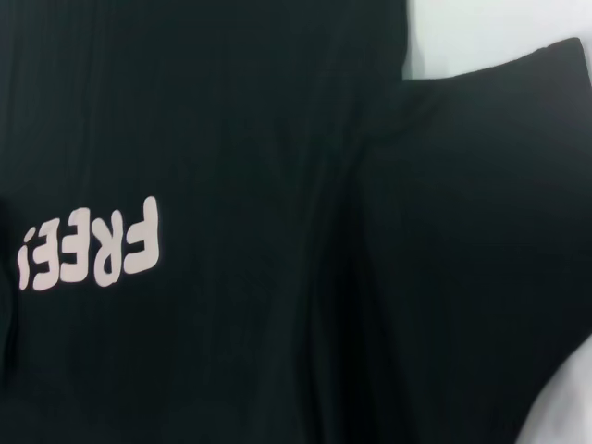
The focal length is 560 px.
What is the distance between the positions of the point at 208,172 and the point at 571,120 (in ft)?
0.665

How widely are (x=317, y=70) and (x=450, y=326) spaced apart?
0.503ft

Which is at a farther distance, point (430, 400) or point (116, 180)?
point (116, 180)

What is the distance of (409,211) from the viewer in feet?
0.852

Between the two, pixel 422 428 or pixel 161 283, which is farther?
pixel 161 283

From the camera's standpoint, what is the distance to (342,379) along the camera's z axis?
260 mm

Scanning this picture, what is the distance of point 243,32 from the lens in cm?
34.8

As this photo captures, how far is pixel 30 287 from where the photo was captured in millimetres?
451

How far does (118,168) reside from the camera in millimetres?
404

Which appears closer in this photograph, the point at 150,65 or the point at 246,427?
the point at 246,427

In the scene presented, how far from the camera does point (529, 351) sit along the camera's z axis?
0.716ft

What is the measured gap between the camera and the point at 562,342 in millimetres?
213

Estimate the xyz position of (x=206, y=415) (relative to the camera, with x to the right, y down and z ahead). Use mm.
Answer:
(-51, 104, 306)

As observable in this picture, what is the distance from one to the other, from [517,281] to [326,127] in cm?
12.4

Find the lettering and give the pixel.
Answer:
(80, 245)

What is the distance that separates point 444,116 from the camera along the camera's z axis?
25.8 cm

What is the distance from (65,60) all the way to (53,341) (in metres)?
0.238

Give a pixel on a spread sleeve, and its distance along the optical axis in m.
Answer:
(499, 185), 0.237 m

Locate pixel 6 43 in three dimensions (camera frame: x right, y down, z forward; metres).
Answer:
(-0.296, -0.182, 0.567)
